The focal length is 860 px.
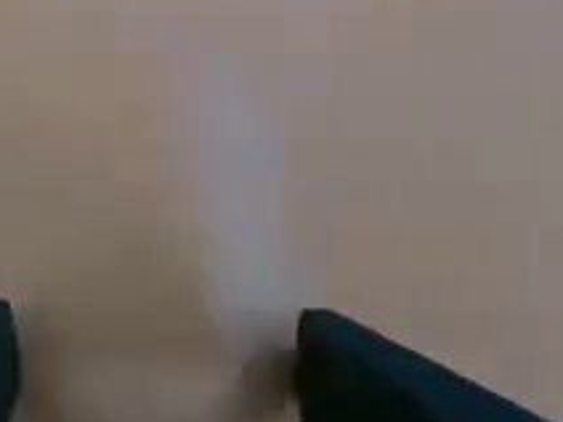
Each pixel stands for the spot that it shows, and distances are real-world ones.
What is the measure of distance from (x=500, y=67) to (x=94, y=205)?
57mm

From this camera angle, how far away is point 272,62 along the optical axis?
0.114m

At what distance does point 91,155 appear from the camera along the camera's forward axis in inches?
4.18

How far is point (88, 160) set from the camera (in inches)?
4.17

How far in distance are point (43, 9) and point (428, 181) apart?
5.4cm

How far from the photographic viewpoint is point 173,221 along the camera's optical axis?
108mm

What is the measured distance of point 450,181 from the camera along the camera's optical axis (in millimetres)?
118

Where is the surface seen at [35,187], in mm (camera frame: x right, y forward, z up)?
(-31, 104, 3)

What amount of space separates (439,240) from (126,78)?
45mm

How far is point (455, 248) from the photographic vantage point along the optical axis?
117 mm

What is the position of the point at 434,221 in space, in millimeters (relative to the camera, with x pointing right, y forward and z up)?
(18, 117, -1)

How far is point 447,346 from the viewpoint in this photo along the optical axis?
115mm

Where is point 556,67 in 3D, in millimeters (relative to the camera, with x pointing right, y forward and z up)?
(35, 124, 19)

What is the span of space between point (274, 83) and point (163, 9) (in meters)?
0.017

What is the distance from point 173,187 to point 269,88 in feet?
0.060

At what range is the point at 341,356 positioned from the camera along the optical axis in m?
0.095

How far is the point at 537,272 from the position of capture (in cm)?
12.0
